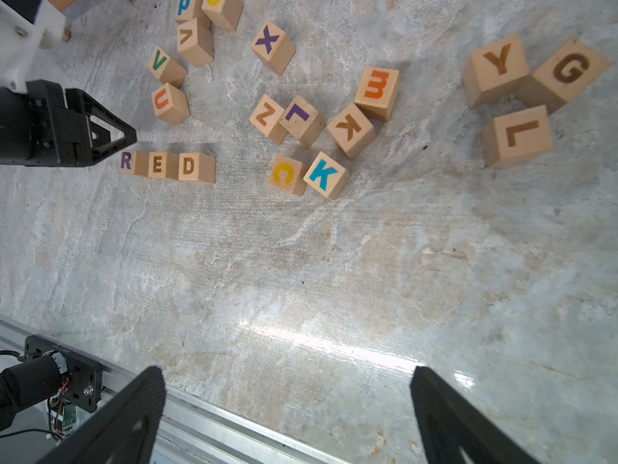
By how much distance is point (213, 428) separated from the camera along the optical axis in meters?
0.32

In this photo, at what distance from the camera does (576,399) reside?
21.0cm

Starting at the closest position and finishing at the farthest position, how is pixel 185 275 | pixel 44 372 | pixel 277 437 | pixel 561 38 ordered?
pixel 561 38
pixel 277 437
pixel 185 275
pixel 44 372

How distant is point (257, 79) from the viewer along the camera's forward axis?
29.4cm

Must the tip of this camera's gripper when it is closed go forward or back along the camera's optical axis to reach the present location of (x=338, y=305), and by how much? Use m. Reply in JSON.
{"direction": "forward", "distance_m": 0.171}

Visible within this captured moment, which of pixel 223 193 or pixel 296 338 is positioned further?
pixel 223 193

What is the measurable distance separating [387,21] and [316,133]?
0.12 meters

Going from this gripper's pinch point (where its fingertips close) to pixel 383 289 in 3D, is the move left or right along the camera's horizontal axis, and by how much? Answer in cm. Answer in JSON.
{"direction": "right", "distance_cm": 7.5}

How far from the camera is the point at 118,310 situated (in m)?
0.37

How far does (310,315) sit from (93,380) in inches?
14.29

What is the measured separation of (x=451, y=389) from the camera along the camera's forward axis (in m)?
0.08

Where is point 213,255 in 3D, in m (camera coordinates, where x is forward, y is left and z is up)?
(0.314, 0.120, -0.027)

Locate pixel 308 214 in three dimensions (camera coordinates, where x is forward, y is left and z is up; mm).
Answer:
(275, 2, 17)

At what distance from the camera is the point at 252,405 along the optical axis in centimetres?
29.8

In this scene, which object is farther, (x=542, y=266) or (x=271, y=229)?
(x=271, y=229)

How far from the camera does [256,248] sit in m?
0.29

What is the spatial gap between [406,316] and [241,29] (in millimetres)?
344

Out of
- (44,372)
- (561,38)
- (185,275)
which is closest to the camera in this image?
(561,38)

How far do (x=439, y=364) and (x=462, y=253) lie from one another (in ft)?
0.31

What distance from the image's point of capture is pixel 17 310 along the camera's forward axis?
457mm

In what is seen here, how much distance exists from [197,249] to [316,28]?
0.27 metres

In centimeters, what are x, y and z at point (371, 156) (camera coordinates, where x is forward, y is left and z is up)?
(25.5, -5.9, 6.8)

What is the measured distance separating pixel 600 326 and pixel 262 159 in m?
0.31

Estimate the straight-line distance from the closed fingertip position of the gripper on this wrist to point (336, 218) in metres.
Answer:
0.18

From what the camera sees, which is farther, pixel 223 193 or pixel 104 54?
pixel 104 54

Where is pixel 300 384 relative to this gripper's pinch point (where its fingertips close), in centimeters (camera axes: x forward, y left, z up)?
(18.4, 0.5, -10.2)

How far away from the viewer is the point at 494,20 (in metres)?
0.22
